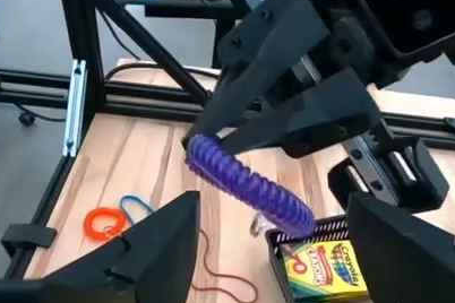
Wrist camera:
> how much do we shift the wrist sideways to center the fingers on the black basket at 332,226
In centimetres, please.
right 11.2 centimeters
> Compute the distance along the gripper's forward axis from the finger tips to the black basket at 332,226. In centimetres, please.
33.0 centimeters
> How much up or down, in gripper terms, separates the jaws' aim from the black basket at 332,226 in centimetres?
down 22.5 centimeters
